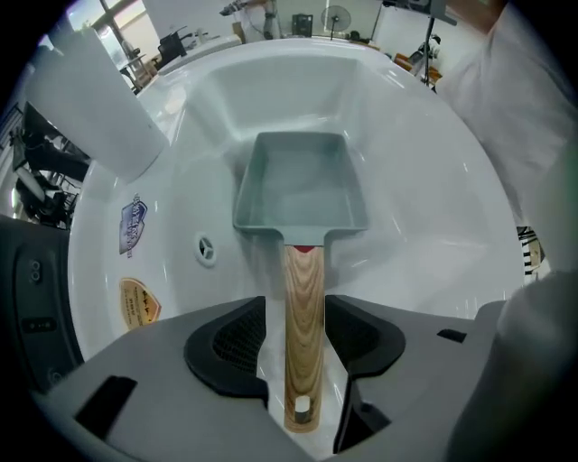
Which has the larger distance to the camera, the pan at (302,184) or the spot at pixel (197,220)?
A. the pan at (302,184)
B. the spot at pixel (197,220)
A
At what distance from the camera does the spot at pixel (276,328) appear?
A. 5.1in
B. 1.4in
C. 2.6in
A
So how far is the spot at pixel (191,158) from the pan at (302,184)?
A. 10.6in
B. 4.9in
B
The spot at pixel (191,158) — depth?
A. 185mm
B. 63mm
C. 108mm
C
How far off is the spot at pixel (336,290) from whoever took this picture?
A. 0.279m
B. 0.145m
B
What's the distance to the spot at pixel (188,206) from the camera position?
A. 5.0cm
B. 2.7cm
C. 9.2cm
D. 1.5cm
C
